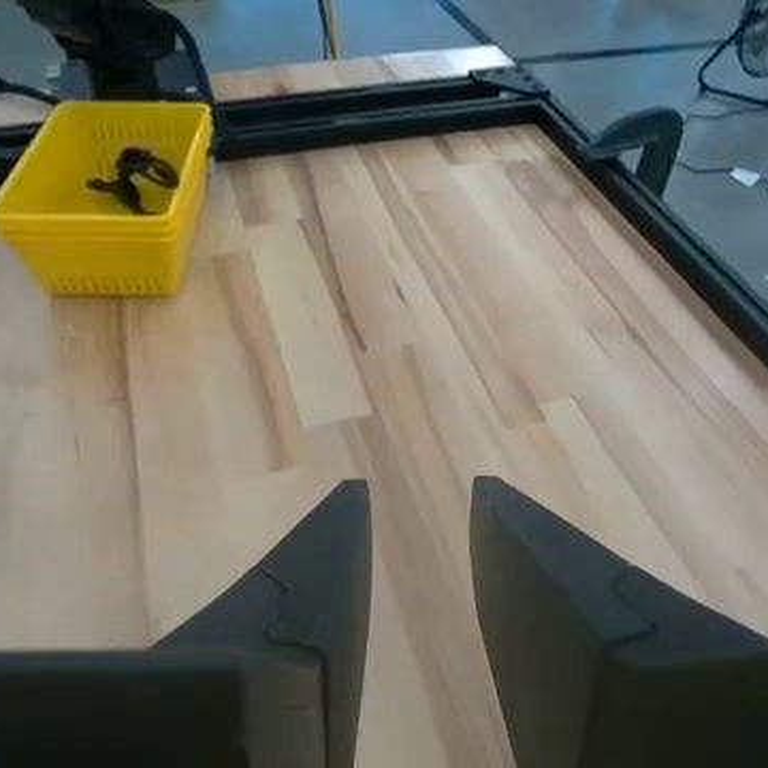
Q1. Exercise: find the lateral displacement from the fingertips to the yellow bin at <101, 252>.
A1. 17.4 centimeters to the left.

Q2. From the tips of the fingers, how far forward along the approach axis is the yellow bin at <101, 252>?
A2. 33.8 centimeters.

